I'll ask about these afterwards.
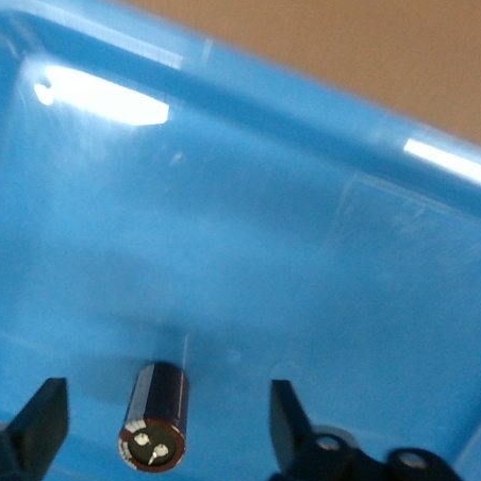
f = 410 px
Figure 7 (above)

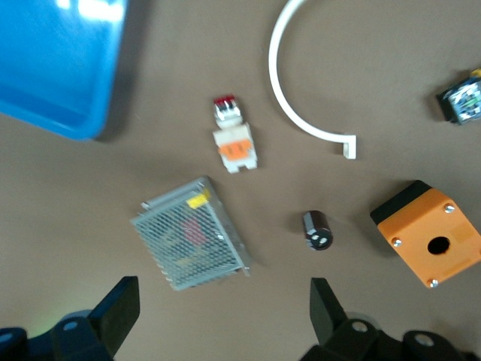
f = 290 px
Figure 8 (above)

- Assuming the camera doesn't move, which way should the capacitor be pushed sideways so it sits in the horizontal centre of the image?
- Left.
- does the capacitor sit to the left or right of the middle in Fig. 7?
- Left.
